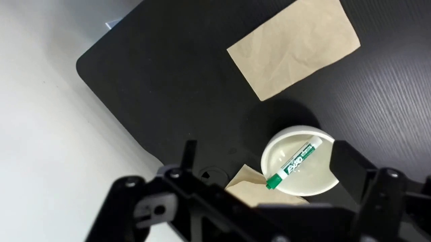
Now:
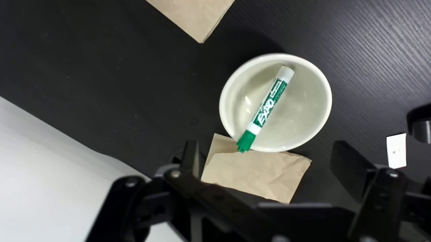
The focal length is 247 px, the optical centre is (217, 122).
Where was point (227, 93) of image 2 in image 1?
[273, 145]
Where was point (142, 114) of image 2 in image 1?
[195, 134]
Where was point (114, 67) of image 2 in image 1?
[189, 96]
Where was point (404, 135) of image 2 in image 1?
hidden
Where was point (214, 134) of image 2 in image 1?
[244, 165]
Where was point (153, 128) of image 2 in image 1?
[198, 146]
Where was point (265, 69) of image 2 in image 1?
[301, 133]
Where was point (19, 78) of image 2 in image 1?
[113, 81]
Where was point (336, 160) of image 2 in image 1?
on the gripper
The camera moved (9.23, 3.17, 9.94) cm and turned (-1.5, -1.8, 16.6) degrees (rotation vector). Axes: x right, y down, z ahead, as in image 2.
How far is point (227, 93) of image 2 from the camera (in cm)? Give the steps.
Match in image 1: (273, 145)
Lens distortion: small
Without the rotation = (273, 145) rotated by (1.5, 1.8, -16.6) degrees = (284, 121)
Shift in x = 284 - 227 = 57 px
Pixels from centre = 284 - 217 = 67 px
Depth = (focal length × move right - pixels from centre × move ahead) / shift = (247 × 9.23 - 67 × 9.94) / 57 = (2279.81 - 665.98) / 57 = 1613.83 / 57 = 28.3 cm
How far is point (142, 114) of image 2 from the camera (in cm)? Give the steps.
Match in image 1: (195, 134)
Lens distortion: small
Without the rotation = (195, 134) rotated by (1.5, 1.8, -16.6) degrees = (206, 132)
Shift in x = 206 - 142 = 64 px
Pixels from centre = 206 - 217 = -11 px
Depth = (focal length × move right - pixels from centre × move ahead) / shift = (247 × 9.23 - (-11) × 9.94) / 64 = (2279.81 - (-109.34)) / 64 = 2389.15 / 64 = 37.3 cm
